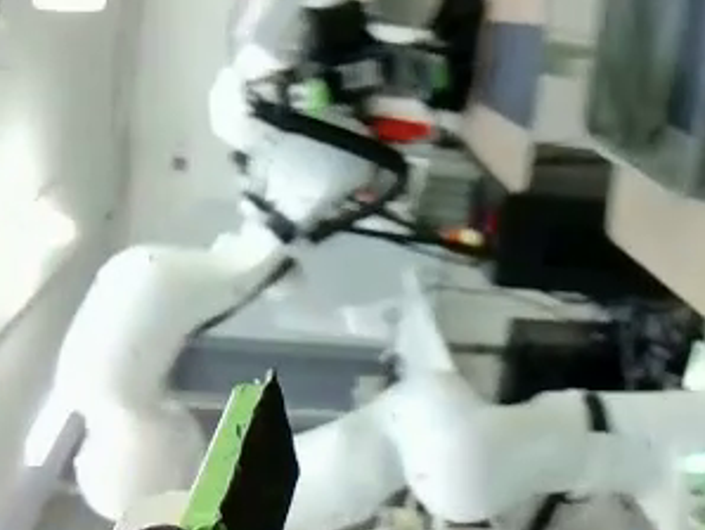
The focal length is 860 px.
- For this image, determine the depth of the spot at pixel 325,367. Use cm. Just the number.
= 524.9
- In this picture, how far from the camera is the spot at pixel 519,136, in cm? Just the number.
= 203.1
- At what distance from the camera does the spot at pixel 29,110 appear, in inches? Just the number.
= 153.7
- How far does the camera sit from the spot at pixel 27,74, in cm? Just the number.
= 381.9
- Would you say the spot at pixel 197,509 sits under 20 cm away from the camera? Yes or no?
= Yes
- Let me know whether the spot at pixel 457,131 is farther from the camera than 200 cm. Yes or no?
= Yes
